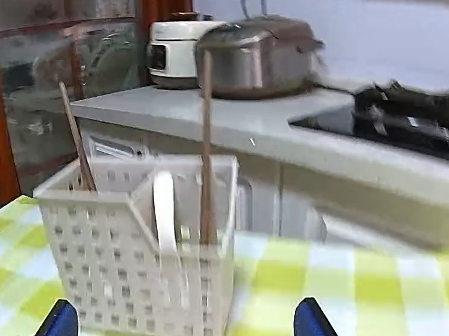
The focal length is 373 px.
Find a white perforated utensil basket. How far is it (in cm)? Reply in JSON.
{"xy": [142, 261], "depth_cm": 28.1}
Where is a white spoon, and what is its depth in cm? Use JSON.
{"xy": [165, 207], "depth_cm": 31.1}
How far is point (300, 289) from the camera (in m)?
0.38
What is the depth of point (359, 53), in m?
0.94
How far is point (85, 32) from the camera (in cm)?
123.8
